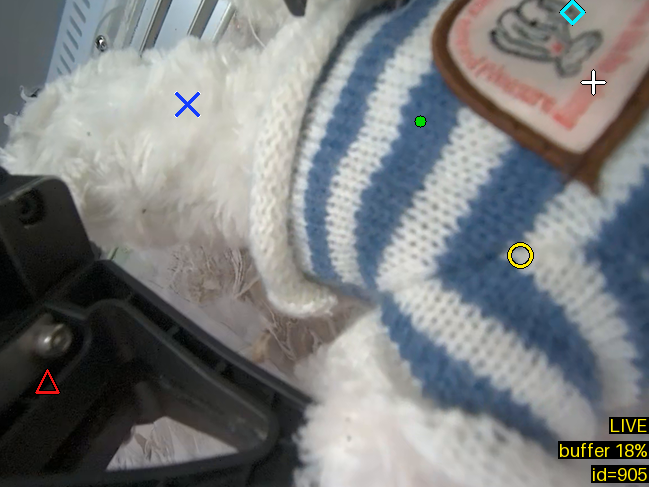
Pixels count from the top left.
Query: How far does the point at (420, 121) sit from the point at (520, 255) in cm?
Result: Close to 2.6 centimetres.
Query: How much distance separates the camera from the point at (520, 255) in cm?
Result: Roughly 5.5 centimetres.
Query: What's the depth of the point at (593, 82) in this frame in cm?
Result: About 5.3 centimetres from the camera.
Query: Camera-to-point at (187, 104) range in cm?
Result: Looks like 12.4 centimetres.
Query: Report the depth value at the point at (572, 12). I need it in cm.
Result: The point at (572, 12) sits about 5.6 centimetres away.
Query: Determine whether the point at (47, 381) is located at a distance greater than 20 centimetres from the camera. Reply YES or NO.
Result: NO
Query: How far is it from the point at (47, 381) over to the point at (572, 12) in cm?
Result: roughly 12.2 centimetres
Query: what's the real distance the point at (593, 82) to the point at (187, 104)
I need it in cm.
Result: It comes to 11.3 centimetres.
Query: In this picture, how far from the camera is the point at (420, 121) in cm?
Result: 6.4 centimetres from the camera.
